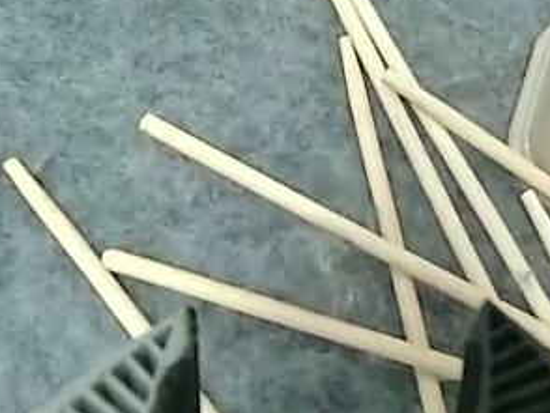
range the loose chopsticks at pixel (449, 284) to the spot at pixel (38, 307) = 10.4 centimetres.
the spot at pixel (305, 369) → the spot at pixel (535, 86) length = 10.8 centimetres.
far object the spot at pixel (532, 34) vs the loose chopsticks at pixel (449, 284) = The spot at pixel (532, 34).
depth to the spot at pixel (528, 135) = 24.0 centimetres.
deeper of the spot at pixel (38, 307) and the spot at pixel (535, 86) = The spot at pixel (535, 86).
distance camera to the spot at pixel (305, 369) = 21.0 centimetres.
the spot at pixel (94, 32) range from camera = 23.3 centimetres.
